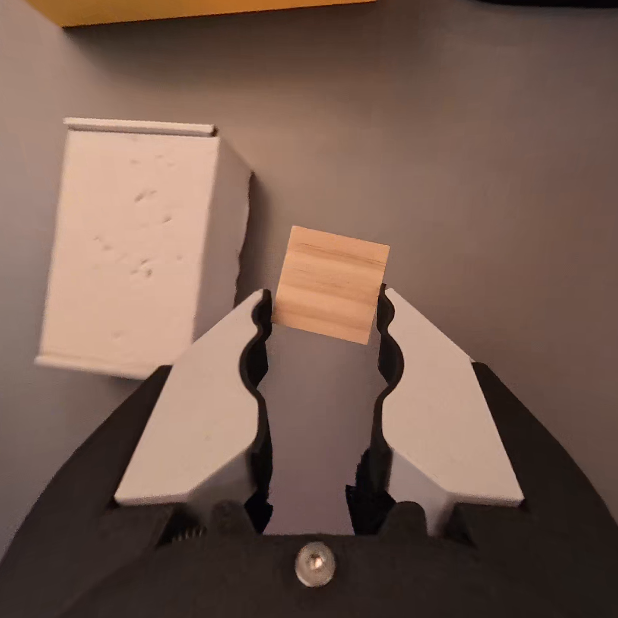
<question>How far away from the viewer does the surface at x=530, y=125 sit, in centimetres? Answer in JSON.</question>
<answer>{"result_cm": 22.8}</answer>
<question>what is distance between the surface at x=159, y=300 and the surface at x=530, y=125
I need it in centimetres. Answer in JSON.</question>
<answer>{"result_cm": 26.5}</answer>
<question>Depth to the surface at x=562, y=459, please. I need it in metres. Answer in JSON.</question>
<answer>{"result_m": 0.065}</answer>
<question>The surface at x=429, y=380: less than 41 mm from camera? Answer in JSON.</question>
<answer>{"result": false}</answer>
